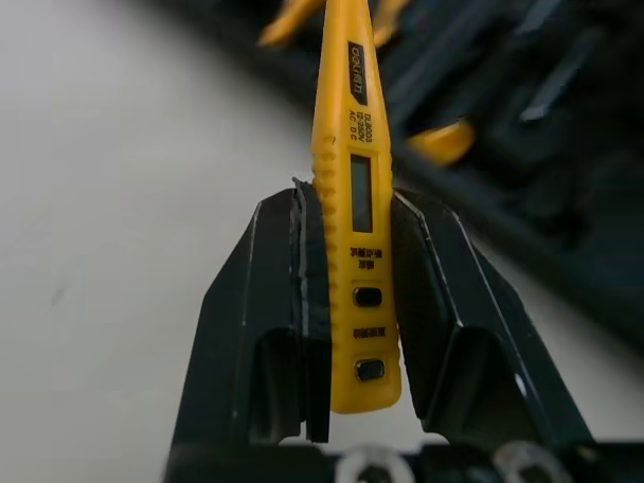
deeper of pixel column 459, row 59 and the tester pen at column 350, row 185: pixel column 459, row 59
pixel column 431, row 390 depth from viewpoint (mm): 65
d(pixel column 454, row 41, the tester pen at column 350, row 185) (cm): 16.5
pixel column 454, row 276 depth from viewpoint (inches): 2.5
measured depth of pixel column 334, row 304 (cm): 7.7
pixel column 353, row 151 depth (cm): 8.8
